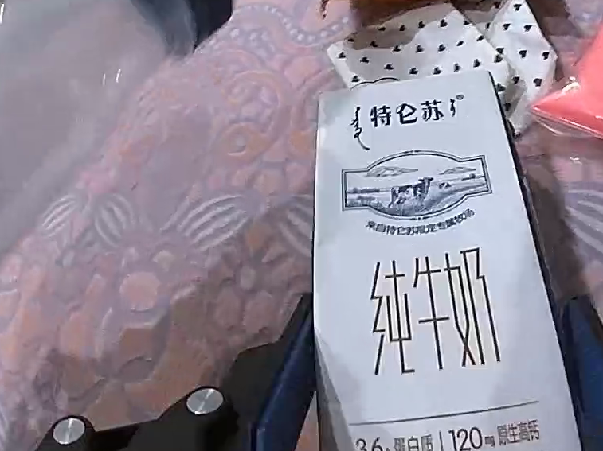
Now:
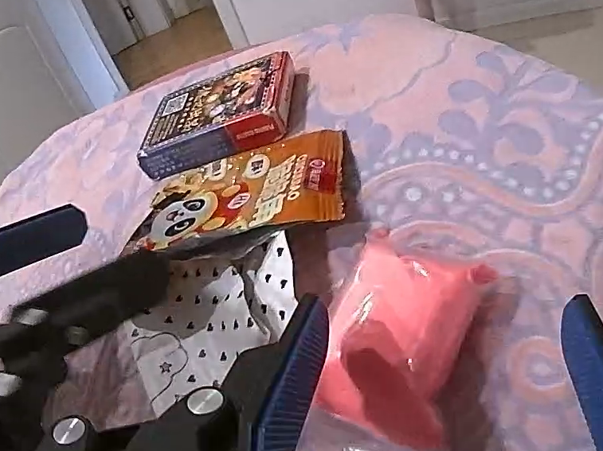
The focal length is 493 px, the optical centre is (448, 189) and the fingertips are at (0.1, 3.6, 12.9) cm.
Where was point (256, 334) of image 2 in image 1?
[491, 73]
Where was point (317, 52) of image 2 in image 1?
out of view
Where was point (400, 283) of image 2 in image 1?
out of view
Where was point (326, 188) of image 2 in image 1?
out of view
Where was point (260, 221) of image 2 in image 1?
out of view
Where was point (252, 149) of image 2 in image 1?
out of view
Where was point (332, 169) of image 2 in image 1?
out of view
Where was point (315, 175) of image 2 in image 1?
out of view
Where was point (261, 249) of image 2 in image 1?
[495, 4]
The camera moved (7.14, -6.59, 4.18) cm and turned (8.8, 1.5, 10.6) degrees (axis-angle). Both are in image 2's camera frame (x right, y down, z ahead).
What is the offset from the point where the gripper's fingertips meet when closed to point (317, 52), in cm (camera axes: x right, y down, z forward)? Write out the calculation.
In image 1: out of view, so can't triangulate
Estimated depth ~ 27.9 cm
Right of the camera ~ -7.9 cm
Down from the camera ~ -8.2 cm
From the fingertips = (right, down, depth) - fingertips = (-7.9, -8.2, 27.9) - (0.1, 3.6, 12.9) = (-8.0, -11.8, 15.0) cm
Would closing now pinch that exact spot? no
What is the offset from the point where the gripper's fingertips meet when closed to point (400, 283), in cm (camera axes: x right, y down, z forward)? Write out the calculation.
In image 1: out of view, so can't triangulate
Estimated depth ~ 13.5 cm
Right of the camera = (x - centre x) * depth / focal length = (400 - 448) * 13.5 / 493 = -1.3 cm
Down from the camera = (y - centre y) * depth / focal length = (283 - 189) * 13.5 / 493 = 2.6 cm
From the fingertips = (right, down, depth) - fingertips = (-1.3, 2.6, 13.5) - (0.1, 3.6, 12.9) = (-1.4, -1.0, 0.6) cm
Would closing now pinch that exact spot? maybe
